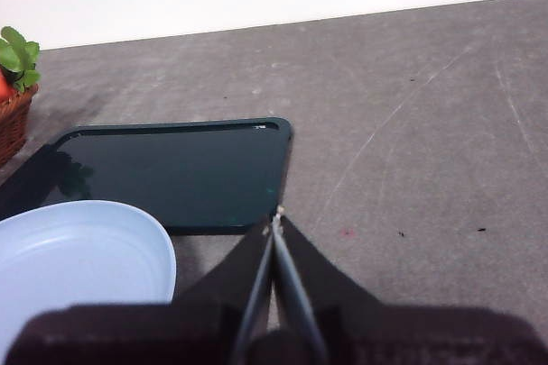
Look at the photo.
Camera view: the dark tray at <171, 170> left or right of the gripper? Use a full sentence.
Compared with the jaws, the dark tray at <171, 170> is off to the left.

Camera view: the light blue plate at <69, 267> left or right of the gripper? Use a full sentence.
Compared with the jaws, the light blue plate at <69, 267> is off to the left.

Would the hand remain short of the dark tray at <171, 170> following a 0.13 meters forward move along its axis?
Yes.

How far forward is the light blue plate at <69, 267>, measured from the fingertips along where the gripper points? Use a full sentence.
To be level with the light blue plate at <69, 267>, the gripper must still advance 0.144 meters.

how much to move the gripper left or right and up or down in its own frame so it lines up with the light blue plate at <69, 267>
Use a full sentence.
To center the light blue plate at <69, 267> on the tool axis, the gripper moves 0.150 meters left and 0.118 meters down.

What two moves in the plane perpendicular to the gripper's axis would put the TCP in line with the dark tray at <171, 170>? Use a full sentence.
To center the dark tray at <171, 170> on the tool axis, the gripper moves 0.095 meters left and 0.085 meters down.

